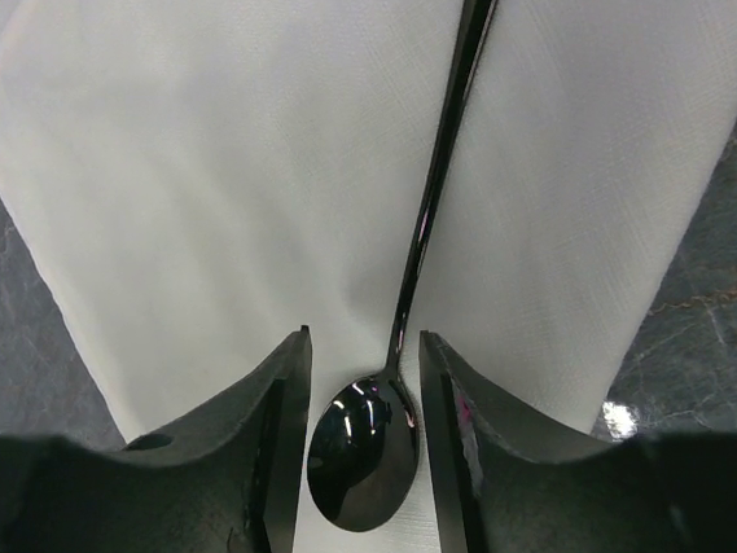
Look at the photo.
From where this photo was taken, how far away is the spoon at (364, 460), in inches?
6.6 in
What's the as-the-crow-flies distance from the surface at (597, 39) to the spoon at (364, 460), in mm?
137 mm
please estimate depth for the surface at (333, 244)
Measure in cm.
16.5 cm
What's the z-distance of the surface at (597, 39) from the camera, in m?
0.110 m
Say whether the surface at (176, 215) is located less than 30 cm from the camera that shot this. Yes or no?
yes
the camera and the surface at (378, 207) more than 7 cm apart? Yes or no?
yes
